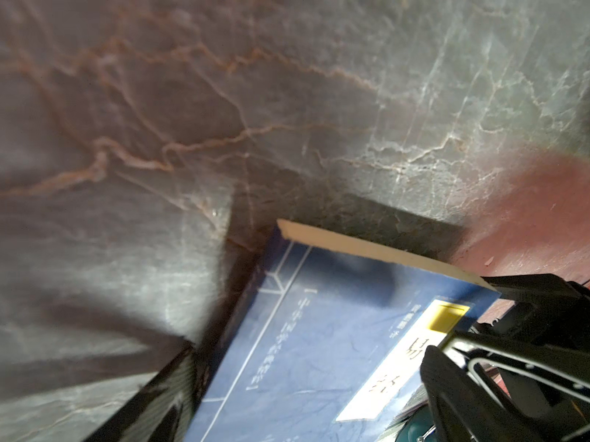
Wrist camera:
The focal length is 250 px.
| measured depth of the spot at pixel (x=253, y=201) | 0.074 meters. |
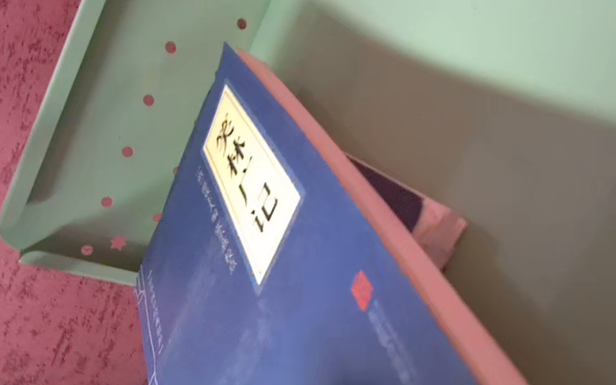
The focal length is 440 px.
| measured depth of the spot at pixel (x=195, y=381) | 0.159 meters. |
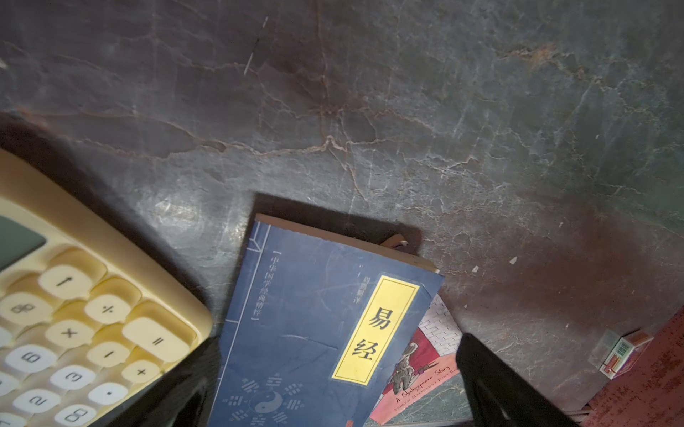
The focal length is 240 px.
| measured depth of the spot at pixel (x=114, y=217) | 0.118 meters. |
